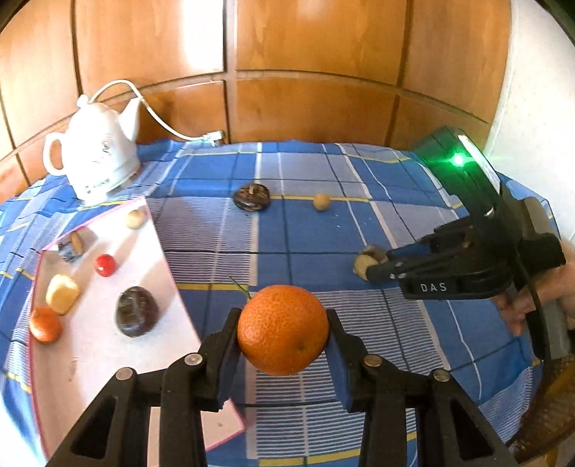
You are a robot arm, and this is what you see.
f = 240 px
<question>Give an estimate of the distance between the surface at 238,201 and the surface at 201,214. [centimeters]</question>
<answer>5.2</answer>
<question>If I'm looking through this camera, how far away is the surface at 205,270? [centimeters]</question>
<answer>23.0</answer>
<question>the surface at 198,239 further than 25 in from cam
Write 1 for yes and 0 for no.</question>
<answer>0</answer>
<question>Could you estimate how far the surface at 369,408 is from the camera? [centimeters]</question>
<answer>5.7</answer>
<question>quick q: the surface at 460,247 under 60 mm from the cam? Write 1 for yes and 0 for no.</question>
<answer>0</answer>
